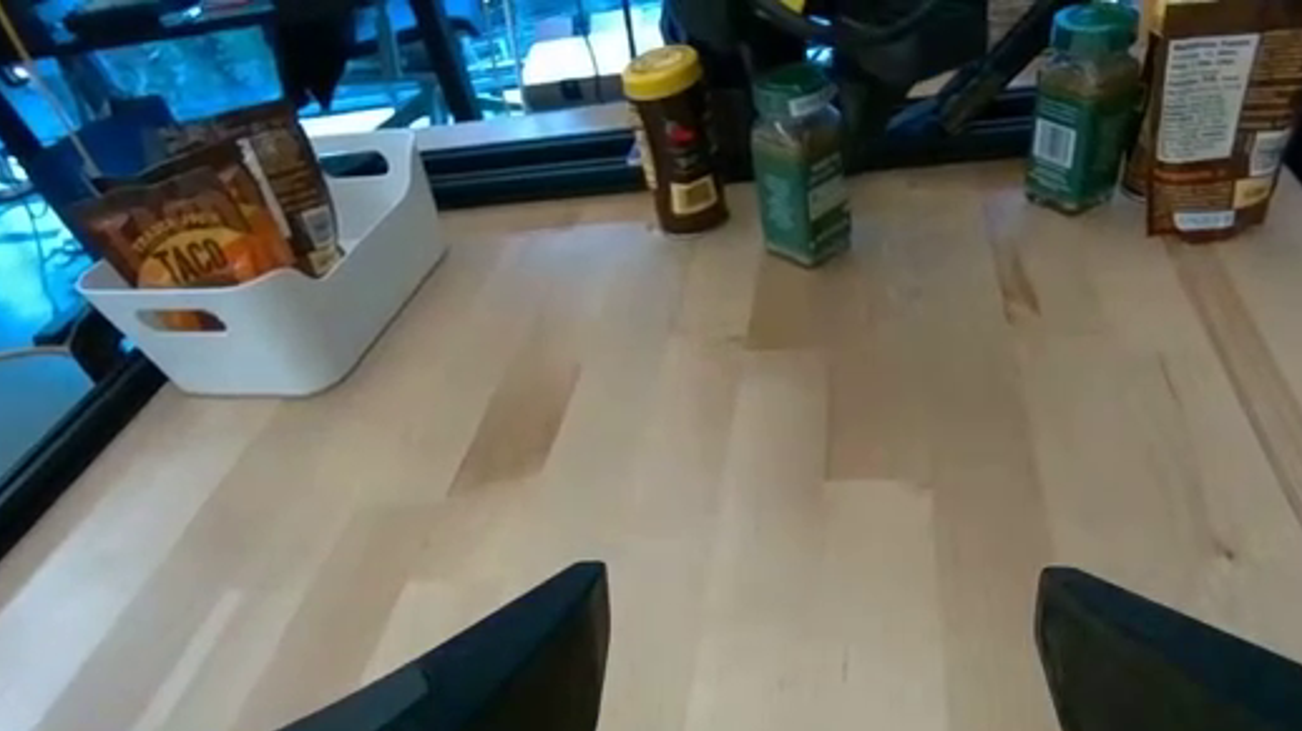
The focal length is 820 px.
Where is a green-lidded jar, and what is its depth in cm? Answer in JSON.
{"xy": [798, 139], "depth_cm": 45.5}
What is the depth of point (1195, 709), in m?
0.073
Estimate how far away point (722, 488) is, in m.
0.378
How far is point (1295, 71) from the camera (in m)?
0.405
